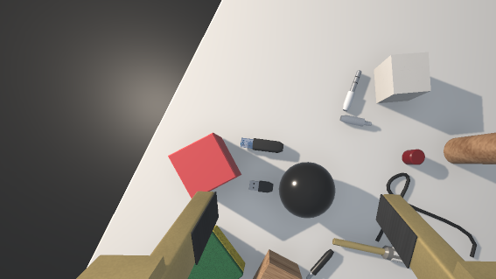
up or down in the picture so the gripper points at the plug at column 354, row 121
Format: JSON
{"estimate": "up"}
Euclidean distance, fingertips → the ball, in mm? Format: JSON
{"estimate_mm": 117}
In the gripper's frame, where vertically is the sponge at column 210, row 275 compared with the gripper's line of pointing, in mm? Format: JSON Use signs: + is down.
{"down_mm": 148}
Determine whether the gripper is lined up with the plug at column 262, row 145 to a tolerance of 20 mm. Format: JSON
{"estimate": false}
